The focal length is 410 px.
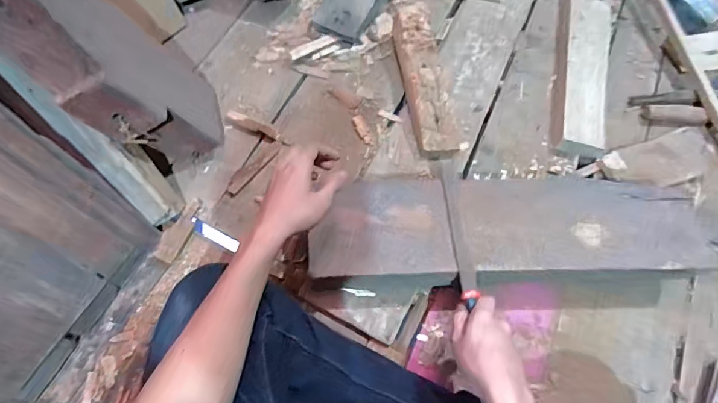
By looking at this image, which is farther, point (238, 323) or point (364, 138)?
point (364, 138)

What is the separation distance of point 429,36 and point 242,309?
23.93 inches

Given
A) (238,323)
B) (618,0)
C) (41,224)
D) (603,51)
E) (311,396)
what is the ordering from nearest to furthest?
1. (238,323)
2. (311,396)
3. (41,224)
4. (603,51)
5. (618,0)

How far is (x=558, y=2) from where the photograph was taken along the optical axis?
94.4 centimetres

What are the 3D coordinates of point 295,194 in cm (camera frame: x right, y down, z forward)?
(-6.8, -0.7, 43.5)

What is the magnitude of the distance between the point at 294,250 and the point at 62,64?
38.4cm

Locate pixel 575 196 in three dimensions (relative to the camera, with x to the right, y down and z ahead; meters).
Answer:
(0.325, -0.008, 0.624)

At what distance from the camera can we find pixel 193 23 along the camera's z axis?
0.823m

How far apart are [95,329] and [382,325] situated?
0.416m

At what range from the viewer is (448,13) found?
0.905m

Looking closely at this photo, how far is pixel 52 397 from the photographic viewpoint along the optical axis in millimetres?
536

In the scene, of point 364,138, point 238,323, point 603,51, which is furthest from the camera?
point 603,51

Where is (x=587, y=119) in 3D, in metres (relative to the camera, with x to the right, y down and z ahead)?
(0.415, -0.149, 0.758)

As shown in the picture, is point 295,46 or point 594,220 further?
point 295,46

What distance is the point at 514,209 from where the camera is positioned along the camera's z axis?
0.612 meters

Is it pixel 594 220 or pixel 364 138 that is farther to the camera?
pixel 364 138

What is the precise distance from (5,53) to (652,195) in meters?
0.887

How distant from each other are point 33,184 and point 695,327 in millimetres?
975

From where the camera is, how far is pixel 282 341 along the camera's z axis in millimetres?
442

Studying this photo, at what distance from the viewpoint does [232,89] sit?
2.499 ft

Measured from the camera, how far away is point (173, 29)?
0.799m

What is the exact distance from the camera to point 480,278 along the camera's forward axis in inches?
25.27

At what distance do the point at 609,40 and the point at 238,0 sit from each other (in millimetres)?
782
